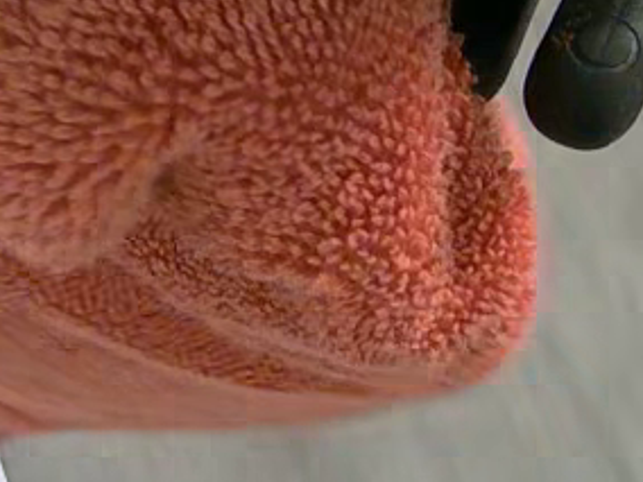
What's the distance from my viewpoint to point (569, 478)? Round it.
About 46 cm.
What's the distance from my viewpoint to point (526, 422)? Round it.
About 47 cm.
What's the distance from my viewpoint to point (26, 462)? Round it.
About 52 cm.
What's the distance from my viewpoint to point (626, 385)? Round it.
About 46 cm.
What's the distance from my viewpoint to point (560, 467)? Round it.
About 47 cm.
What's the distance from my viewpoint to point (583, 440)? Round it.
About 46 cm.
